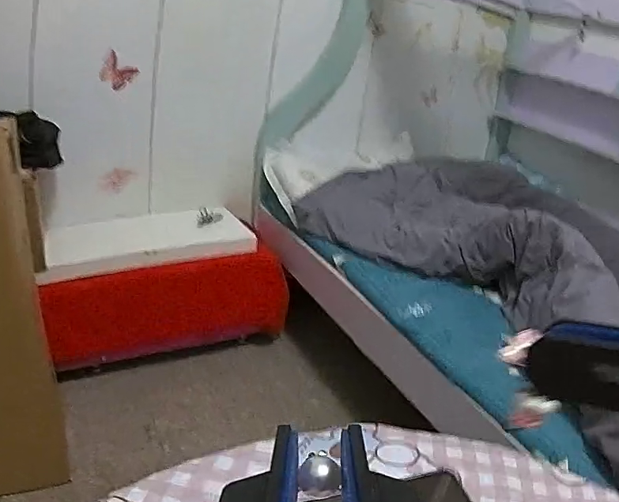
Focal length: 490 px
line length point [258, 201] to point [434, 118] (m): 0.9
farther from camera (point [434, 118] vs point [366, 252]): point [434, 118]
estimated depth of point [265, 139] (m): 1.7
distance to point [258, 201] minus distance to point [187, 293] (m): 0.3
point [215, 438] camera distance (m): 1.2
